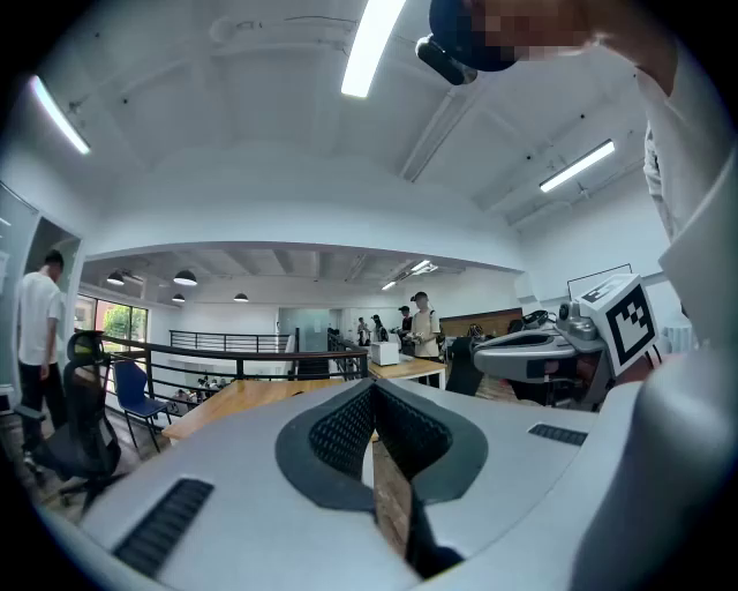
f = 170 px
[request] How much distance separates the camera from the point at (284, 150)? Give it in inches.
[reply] about 74.7 in
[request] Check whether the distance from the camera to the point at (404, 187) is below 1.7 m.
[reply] no
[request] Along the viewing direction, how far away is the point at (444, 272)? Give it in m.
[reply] about 5.436 m
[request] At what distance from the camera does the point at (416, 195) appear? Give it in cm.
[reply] about 236.3 cm
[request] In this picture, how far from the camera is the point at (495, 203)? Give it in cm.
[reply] about 257.7 cm
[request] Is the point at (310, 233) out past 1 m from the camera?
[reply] yes
